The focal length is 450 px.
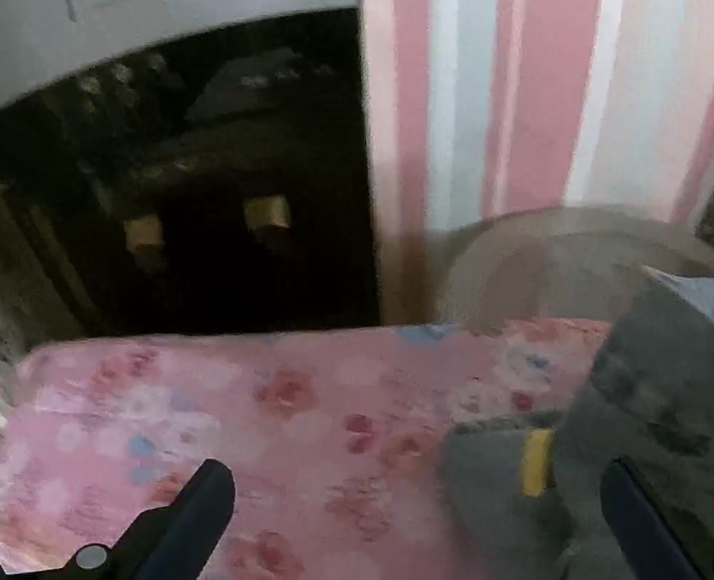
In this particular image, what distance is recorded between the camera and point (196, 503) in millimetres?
86

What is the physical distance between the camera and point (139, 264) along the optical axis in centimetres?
44.5

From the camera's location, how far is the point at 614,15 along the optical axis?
47.9cm

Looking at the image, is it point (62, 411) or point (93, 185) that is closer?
point (62, 411)

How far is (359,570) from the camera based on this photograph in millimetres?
170

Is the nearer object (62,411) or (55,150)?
(62,411)

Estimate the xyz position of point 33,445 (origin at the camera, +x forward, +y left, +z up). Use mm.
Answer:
(228, 217, -93)

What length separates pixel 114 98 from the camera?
0.283 meters

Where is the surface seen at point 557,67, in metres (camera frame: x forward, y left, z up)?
(0.551, -0.276, 0.331)

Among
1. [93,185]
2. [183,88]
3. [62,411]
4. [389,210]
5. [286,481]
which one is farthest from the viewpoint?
[389,210]

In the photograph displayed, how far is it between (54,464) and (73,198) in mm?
237

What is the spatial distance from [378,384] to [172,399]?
0.123 meters

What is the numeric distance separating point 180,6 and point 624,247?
70.7 centimetres

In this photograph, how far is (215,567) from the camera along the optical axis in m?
0.174

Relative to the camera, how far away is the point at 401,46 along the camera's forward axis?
1.815 ft

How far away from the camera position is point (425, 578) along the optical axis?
0.538 feet

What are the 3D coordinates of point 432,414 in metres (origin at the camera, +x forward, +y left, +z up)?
(0.226, -0.039, -0.064)

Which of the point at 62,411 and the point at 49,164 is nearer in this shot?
the point at 62,411

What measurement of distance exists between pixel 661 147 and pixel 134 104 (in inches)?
29.71

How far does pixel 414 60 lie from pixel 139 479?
0.583 metres

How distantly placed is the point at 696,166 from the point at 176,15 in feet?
2.686

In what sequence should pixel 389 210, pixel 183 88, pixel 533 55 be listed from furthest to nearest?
pixel 389 210, pixel 533 55, pixel 183 88

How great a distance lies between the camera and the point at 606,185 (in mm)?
681
